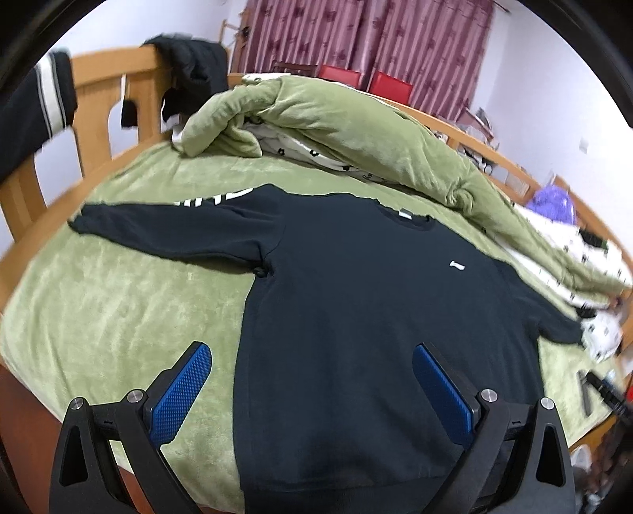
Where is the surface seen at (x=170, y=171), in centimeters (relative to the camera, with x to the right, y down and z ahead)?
(-38.0, -27.7, 52.6)

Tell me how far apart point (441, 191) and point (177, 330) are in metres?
0.771

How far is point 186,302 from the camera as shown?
288 millimetres

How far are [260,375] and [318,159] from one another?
60.6 cm

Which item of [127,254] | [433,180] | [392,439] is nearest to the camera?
[392,439]

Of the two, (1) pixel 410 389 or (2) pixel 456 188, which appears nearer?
(1) pixel 410 389

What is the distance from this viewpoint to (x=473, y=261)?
0.502 metres

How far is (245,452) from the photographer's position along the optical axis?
17.3 centimetres

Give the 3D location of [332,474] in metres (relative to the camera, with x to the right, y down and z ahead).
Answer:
(0.019, 0.191, 0.175)

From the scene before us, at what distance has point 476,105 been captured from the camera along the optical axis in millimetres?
1611

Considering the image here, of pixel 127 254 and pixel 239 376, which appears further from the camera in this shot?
pixel 127 254

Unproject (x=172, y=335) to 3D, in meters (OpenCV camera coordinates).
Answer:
(-0.167, 0.072, 0.249)

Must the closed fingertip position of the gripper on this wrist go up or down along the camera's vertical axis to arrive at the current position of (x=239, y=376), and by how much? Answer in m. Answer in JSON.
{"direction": "down", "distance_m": 0.068}

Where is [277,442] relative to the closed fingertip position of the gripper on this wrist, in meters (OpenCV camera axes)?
(-0.033, 0.122, 0.058)

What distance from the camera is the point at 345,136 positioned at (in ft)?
1.887

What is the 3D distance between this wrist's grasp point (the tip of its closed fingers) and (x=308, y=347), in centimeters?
14.7

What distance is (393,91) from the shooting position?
158.5 centimetres

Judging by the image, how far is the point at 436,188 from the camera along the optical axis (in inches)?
25.61

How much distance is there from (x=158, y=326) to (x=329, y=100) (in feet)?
2.186

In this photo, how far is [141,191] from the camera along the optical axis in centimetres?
44.8

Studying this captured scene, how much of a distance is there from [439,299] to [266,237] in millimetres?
310

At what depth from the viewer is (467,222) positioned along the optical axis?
67.7 cm

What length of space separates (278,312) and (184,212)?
275mm

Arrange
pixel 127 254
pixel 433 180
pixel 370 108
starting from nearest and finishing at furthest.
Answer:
pixel 127 254, pixel 370 108, pixel 433 180

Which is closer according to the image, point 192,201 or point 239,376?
point 239,376

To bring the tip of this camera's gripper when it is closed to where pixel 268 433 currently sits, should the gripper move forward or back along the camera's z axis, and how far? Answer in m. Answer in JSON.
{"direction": "forward", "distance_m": 0.062}

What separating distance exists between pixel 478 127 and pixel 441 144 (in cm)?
159.4
